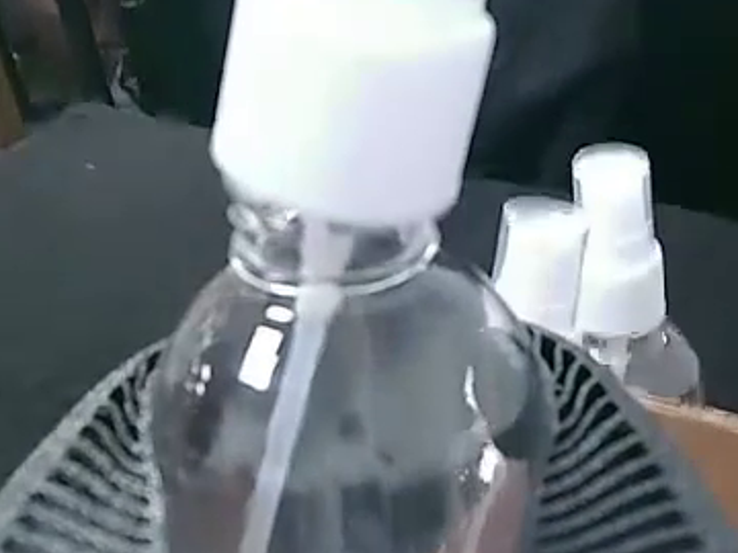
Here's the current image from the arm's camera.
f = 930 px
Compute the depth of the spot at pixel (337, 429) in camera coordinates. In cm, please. 9.8 cm
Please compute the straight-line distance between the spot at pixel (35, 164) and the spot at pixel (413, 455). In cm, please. 54.3 cm
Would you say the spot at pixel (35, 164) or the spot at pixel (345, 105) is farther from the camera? the spot at pixel (35, 164)
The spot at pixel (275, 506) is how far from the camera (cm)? 9.9 cm
